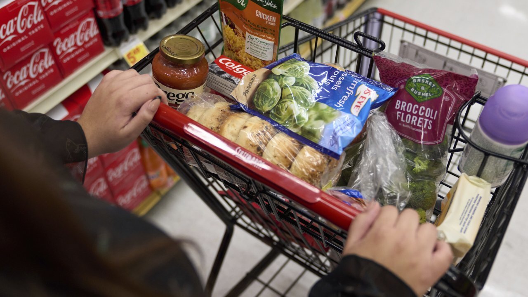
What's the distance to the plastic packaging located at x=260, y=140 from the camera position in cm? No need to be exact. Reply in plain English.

The depth of the plastic packaging located at x=260, y=140 is 114 centimetres.

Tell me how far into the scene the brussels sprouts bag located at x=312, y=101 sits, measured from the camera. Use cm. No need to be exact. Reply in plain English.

The estimated depth of the brussels sprouts bag located at x=312, y=101 from the camera is 117 centimetres.

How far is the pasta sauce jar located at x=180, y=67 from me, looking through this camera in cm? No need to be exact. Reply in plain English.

The pasta sauce jar located at x=180, y=67 sits 119 centimetres from the camera.

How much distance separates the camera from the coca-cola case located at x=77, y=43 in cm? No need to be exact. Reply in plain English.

The coca-cola case located at x=77, y=43 has a depth from the camera of 164 centimetres.

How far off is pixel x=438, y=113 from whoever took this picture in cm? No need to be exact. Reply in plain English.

The camera is separated from pixel x=438, y=113 by 117 centimetres.

